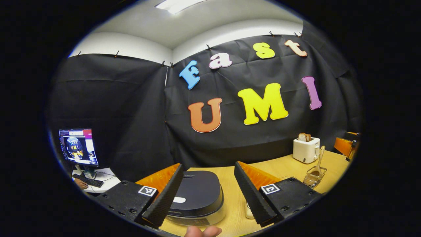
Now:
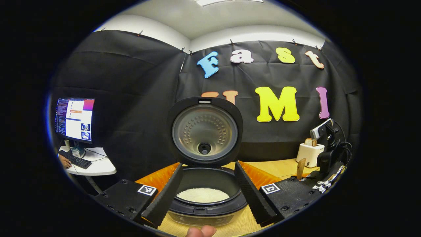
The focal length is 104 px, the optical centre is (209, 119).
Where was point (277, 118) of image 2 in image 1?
[264, 118]
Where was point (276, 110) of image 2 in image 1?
[262, 110]
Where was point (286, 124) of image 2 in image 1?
[275, 122]
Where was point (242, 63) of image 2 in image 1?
[221, 67]
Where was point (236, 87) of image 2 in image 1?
[219, 93]
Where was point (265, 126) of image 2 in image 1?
[254, 128]
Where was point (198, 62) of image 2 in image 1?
[180, 74]
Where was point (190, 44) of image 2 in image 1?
[172, 54]
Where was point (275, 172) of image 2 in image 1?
[273, 172]
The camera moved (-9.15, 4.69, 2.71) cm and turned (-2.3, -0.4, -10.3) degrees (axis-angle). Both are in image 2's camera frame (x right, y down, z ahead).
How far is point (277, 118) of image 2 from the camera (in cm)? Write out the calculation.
In image 1: (264, 118)
Lens distortion: too large to triangulate
Depth by eye ≈ 63.1 cm
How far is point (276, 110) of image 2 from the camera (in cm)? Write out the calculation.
In image 1: (262, 110)
Lens distortion: too large to triangulate
Depth by eye ≈ 63.5 cm
